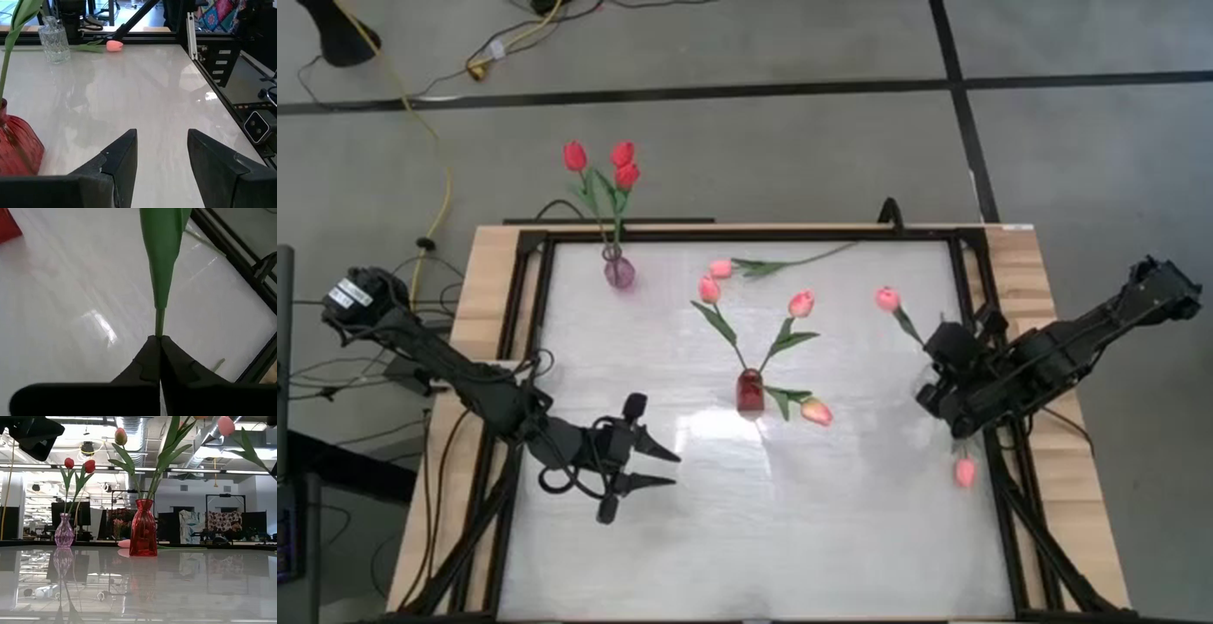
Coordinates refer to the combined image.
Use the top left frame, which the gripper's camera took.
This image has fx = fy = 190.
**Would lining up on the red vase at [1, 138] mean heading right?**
No.

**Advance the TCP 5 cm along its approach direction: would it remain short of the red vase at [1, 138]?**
Yes.

